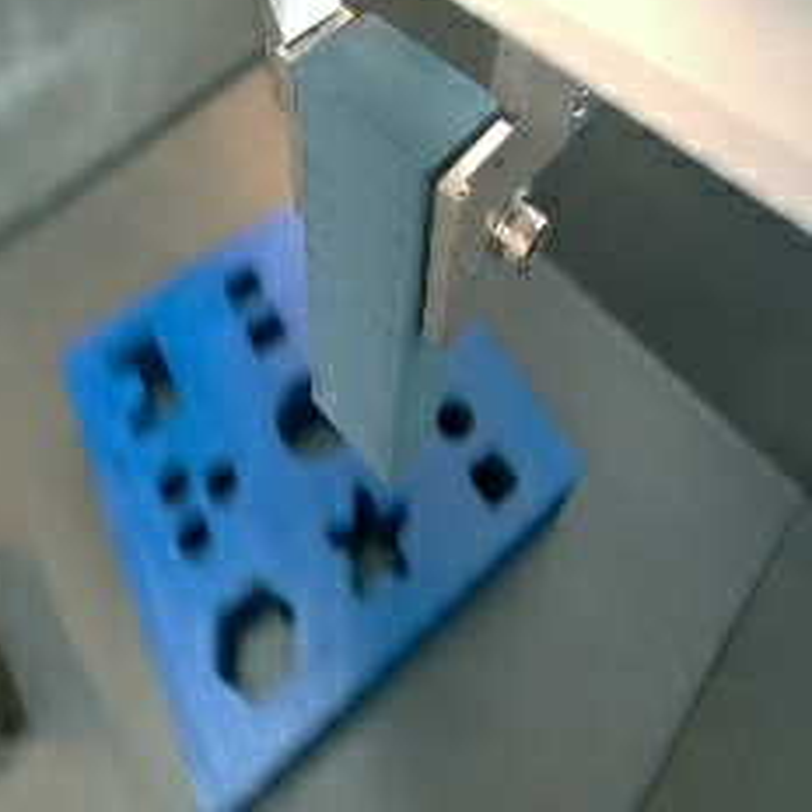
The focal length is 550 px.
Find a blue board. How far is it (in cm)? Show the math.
Pixel: (232, 509)
Edges: (112, 320), (411, 644)
Size in the image = √((411 - 112)² + (644 - 320)²) = 441 px
True size ≈ 23.7 cm
Distance from the camera = focal length × true size / size in the image = 550 × 23.7 / 441 = 29.6 cm
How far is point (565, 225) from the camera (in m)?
0.399
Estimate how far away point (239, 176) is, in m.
0.474
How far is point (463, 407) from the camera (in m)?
0.321
